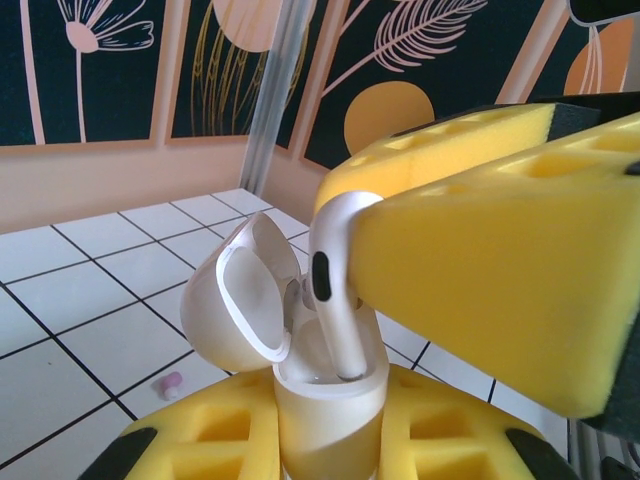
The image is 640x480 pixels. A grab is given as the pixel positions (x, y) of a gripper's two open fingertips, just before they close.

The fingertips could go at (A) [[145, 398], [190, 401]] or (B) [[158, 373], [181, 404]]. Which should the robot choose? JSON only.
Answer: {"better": "B", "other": "slips"}

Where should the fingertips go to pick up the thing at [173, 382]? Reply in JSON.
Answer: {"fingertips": [[149, 385], [192, 389]]}

